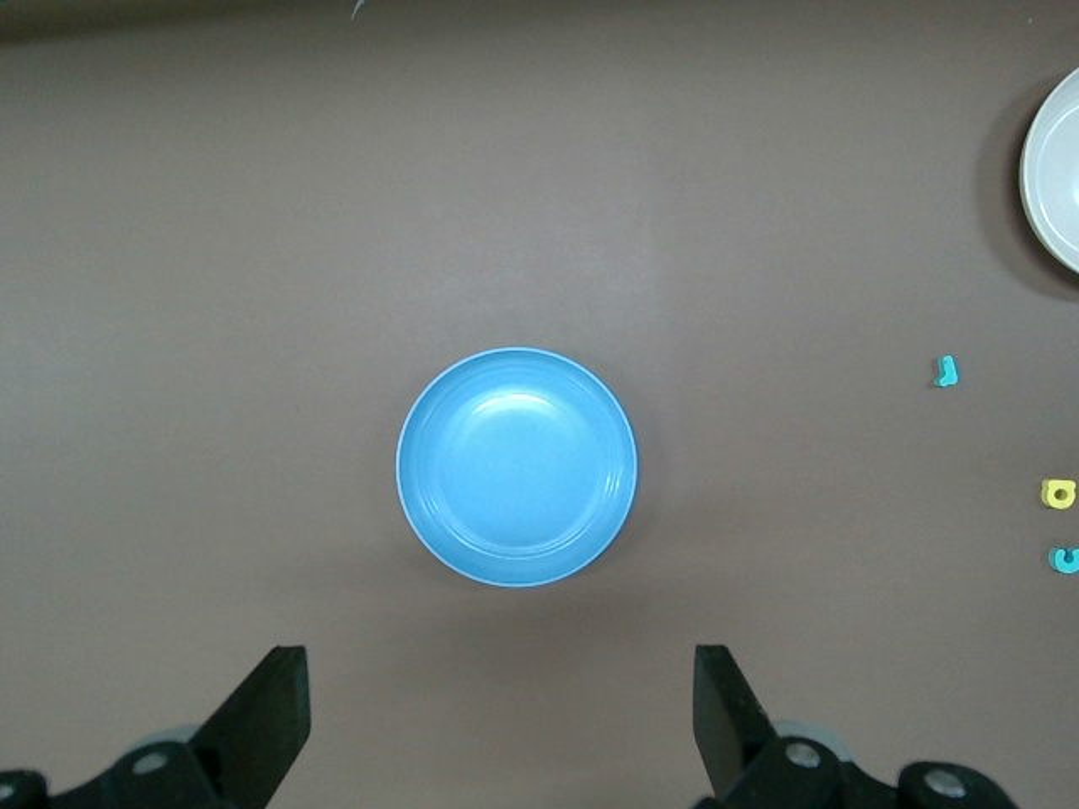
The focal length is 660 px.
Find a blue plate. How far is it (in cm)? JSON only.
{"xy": [516, 469], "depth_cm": 55.5}
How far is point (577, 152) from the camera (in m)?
0.553
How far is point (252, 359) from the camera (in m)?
0.556
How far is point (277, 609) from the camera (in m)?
0.563
